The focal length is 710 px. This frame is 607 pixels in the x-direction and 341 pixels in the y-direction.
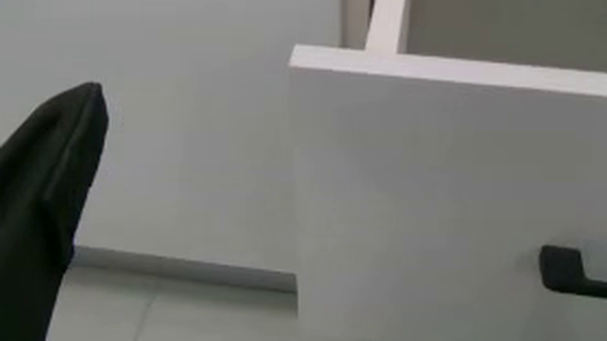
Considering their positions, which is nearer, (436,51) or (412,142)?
(412,142)

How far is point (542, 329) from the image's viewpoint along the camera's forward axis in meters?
0.403

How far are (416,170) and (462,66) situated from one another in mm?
57

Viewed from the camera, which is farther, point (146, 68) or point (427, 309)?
point (146, 68)

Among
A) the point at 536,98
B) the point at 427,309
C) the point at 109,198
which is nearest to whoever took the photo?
the point at 536,98

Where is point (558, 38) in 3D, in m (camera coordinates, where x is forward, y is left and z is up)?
(0.625, -0.229, 0.119)

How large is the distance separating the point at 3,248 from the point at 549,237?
0.307m

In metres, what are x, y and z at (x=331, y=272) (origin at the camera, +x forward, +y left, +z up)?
(0.398, -0.016, -0.057)

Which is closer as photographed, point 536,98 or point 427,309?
point 536,98

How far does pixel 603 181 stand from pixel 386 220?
0.106 m

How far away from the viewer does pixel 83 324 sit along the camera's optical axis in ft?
2.704

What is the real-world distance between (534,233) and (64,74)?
0.434 meters

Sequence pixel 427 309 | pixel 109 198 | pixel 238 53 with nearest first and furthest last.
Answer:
1. pixel 427 309
2. pixel 238 53
3. pixel 109 198

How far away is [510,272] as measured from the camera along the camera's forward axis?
37.5 cm

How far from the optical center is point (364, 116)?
1.055 feet

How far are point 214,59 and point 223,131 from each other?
0.075 meters

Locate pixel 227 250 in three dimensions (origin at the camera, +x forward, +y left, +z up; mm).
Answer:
(733, 77, -82)

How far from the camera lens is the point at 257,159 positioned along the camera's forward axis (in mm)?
644

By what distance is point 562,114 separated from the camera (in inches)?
11.86

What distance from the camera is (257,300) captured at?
2.738ft

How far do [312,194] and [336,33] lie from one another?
219 mm

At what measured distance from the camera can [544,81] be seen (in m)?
0.298

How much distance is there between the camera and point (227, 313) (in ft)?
2.701
